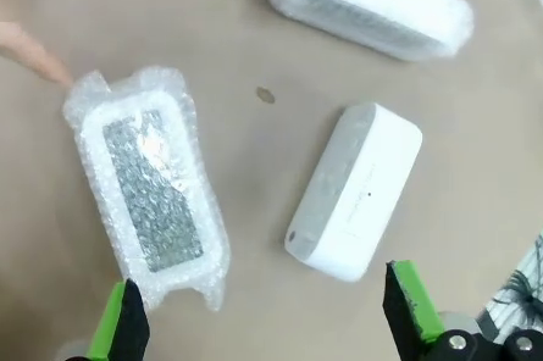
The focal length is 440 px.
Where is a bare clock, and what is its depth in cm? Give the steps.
Position in the image: (355, 189)
Edge pixels: (317, 270), (391, 111)
Apparent size = √((391 - 317)² + (270 - 111)²) = 175 px
Physical size ≈ 13.3 cm
Depth = focal length × physical size / apparent size = 440 × 13.3 / 175 = 33.4 cm
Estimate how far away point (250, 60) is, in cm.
36.1
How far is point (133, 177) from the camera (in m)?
0.296
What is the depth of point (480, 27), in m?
0.421
